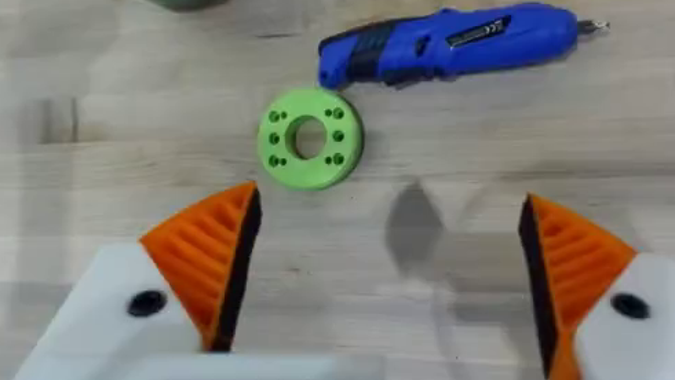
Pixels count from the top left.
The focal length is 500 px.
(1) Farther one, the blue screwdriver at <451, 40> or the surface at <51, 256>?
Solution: The surface at <51, 256>.
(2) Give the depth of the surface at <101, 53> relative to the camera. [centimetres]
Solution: 51.3 cm.
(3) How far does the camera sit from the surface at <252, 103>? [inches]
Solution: 18.3 in.
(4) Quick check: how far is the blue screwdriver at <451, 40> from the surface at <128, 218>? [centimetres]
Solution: 33.9 cm.
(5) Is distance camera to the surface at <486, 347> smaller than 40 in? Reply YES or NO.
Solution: YES.
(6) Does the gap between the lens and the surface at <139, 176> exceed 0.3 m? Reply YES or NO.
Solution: YES.
